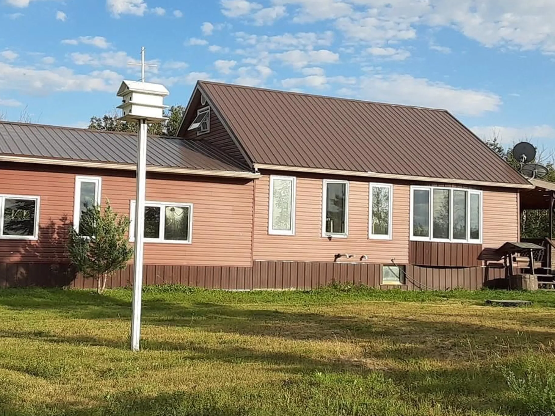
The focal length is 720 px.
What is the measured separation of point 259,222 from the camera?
2033 centimetres

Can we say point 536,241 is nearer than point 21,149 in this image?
No

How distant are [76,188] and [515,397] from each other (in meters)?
13.6

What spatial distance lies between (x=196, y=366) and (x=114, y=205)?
1128cm

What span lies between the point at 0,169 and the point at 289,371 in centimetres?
1179

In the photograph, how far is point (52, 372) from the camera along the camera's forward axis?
710 cm

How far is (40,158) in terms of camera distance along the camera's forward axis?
16.8 meters

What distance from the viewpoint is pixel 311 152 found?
70.7 ft

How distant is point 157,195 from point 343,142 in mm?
6913

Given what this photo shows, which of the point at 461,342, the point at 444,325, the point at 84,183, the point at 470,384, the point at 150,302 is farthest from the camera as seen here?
the point at 84,183

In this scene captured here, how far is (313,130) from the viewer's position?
2307cm

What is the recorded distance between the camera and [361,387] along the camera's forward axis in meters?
6.73

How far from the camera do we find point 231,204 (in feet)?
64.9

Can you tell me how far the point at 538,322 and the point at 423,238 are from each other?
33.1ft

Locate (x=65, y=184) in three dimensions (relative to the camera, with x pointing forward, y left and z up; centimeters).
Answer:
(1764, 528, 58)

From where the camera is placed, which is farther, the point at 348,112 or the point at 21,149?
the point at 348,112

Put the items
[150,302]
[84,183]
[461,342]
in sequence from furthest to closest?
[84,183]
[150,302]
[461,342]

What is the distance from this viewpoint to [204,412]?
226 inches

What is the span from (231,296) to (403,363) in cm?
961

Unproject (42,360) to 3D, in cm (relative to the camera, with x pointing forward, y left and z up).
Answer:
(767, 252, -163)

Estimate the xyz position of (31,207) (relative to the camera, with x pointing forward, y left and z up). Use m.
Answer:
(17.30, 6.00, 0.01)

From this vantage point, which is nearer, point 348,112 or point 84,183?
point 84,183

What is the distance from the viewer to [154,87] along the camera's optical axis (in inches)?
353
